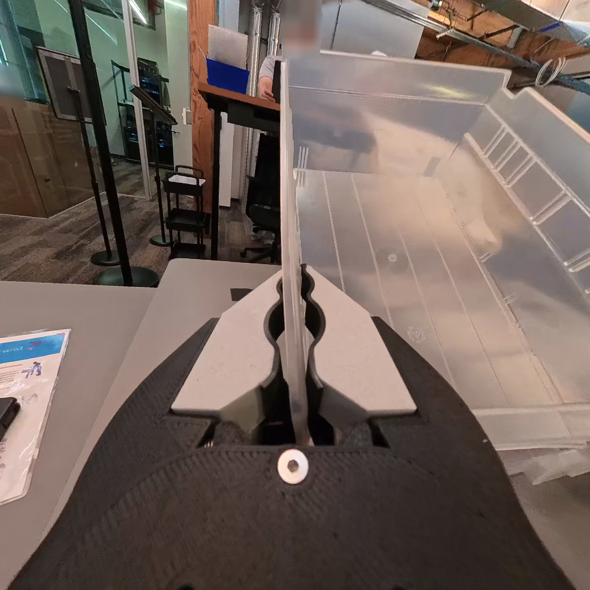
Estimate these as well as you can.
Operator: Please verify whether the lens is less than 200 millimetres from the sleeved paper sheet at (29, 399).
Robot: no
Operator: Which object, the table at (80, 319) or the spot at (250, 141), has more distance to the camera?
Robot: the spot at (250, 141)
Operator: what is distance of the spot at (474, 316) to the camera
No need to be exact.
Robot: 206 millimetres
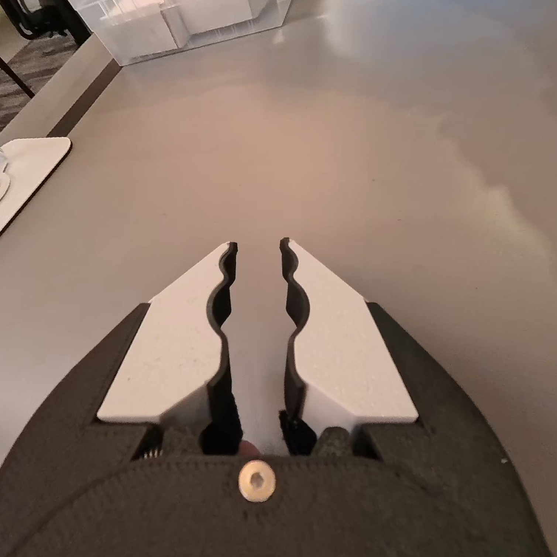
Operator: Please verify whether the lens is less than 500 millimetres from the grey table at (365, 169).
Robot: yes
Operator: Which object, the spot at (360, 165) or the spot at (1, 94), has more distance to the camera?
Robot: the spot at (1, 94)
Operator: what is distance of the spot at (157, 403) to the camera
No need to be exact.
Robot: 64 millimetres
